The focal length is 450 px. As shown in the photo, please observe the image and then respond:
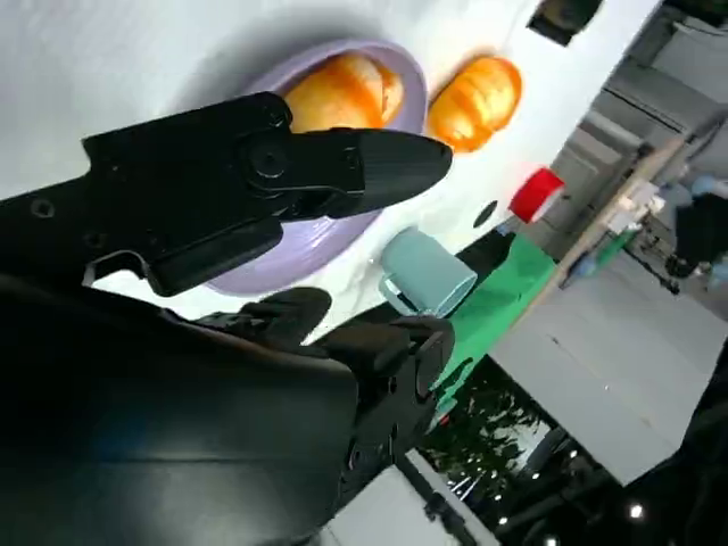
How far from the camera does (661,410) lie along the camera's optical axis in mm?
2213

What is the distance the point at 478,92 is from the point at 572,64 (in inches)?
9.34

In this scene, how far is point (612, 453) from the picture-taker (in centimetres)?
235.2

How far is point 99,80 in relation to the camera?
182mm

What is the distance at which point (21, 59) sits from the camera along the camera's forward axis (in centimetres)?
16.0

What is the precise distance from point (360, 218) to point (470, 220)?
33.8 cm

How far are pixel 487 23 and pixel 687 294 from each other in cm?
286.0

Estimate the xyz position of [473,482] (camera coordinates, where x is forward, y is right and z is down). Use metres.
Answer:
(3.799, 0.939, 1.765)

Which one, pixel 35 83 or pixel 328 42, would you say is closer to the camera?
pixel 35 83

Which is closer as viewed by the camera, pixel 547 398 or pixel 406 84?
pixel 406 84

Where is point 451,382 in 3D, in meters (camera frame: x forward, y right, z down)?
(1.181, 0.230, 0.280)

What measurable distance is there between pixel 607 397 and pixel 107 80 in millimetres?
2567

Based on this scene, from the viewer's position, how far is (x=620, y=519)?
4254 millimetres

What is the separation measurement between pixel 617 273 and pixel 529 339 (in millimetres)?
691

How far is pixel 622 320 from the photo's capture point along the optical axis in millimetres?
2433

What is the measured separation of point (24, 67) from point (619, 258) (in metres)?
2.967

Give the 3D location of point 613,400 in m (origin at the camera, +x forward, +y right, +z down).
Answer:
(2.243, 1.265, 0.629)

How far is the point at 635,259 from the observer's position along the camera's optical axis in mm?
2621

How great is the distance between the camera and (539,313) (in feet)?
7.883

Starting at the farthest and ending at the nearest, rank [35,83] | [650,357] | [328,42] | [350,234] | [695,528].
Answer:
[695,528] > [650,357] > [350,234] > [328,42] > [35,83]

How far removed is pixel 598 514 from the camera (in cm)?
439.1

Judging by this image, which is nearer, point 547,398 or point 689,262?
point 689,262

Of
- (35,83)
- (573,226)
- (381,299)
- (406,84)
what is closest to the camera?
(35,83)
